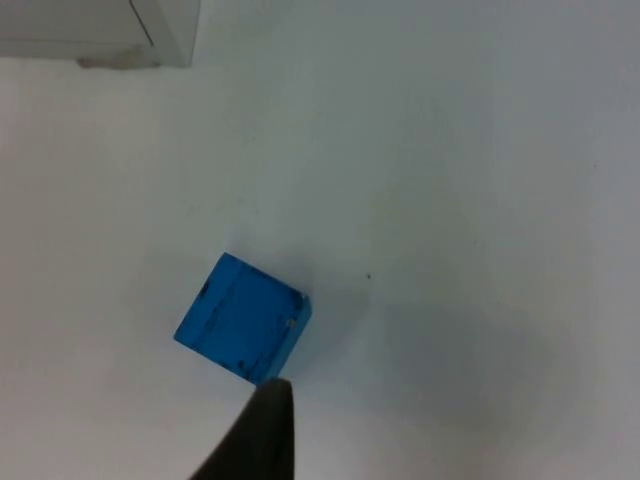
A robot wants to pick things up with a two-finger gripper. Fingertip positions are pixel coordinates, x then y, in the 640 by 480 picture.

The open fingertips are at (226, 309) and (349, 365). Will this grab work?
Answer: No

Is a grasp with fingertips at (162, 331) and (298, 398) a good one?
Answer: Yes

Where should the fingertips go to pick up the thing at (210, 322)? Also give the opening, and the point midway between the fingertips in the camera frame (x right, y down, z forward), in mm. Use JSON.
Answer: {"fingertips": [[193, 294], [310, 357]], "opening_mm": 71, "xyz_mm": [-36, 36, 321]}

